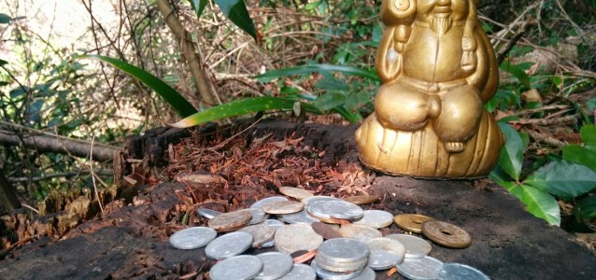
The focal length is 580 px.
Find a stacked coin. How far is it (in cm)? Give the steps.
Location: (341, 256)
Edge pixels: (314, 260), (368, 252)
Size in the image = sqrt((368 - 314)^2 + (260 - 252)^2) = 55 px
Physical size ≈ 2.1 cm
Distance from the camera = focal length * physical size / size in the image = 580 * 2.1 / 55 = 22.1 cm
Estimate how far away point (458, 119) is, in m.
0.274
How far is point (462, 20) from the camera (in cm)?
28.6
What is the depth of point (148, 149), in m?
0.329
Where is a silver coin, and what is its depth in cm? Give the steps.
Location: (336, 209)
Edge pixels: (308, 205), (363, 212)
Size in the image = sqrt((363 - 308)^2 + (212 - 205)^2) = 55 px
Physical size ≈ 2.4 cm
Distance from the camera = focal length * physical size / size in the image = 580 * 2.4 / 55 = 25.3 cm
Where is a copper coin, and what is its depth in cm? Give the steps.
Location: (447, 234)
Edge pixels: (422, 226), (471, 242)
Size in the image = sqrt((471 - 422)^2 + (242 - 226)^2) = 52 px
Physical size ≈ 2.0 cm
Distance from the camera = focal length * physical size / size in the image = 580 * 2.0 / 52 = 22.3 cm
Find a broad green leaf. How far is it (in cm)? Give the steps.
Location: (243, 109)
Edge pixels: (172, 124), (318, 109)
Size in the image = sqrt((318 - 172)^2 + (124 - 109)^2) = 147 px
Physical size ≈ 8.6 cm
Distance from the camera = focal length * physical size / size in the image = 580 * 8.6 / 147 = 33.9 cm
